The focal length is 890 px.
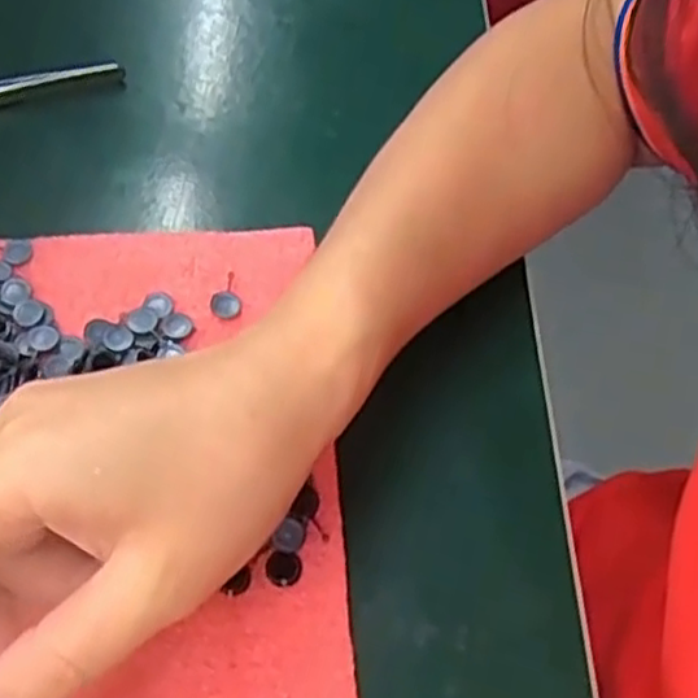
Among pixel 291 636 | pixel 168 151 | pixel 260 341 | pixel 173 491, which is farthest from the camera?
pixel 168 151

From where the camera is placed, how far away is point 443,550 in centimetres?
30.1

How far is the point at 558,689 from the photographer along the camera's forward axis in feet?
0.933

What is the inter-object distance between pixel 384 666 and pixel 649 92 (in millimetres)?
197

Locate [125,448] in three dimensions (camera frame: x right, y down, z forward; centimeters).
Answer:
(-5.3, 2.4, 21.2)

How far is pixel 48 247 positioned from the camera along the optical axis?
1.077ft

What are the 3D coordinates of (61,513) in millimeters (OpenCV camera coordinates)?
(-69, 39, 212)

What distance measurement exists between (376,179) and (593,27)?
104 millimetres

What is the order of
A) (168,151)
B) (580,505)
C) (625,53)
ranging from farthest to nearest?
(580,505)
(168,151)
(625,53)

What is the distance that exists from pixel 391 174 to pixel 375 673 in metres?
0.155

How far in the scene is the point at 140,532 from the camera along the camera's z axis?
216mm

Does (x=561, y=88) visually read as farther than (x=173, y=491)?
Yes

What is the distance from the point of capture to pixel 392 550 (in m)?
0.299

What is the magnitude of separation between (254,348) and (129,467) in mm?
51

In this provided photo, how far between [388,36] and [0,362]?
23.7 centimetres

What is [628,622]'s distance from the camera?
38.5 cm

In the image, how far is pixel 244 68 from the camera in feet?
1.269

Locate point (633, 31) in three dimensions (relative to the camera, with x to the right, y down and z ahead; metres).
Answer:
(0.095, -0.106, 0.297)

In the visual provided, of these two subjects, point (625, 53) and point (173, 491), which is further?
point (625, 53)

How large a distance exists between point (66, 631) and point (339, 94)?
0.266 m

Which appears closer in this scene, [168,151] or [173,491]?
[173,491]

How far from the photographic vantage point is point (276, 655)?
0.271 m

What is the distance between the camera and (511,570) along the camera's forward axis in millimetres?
300
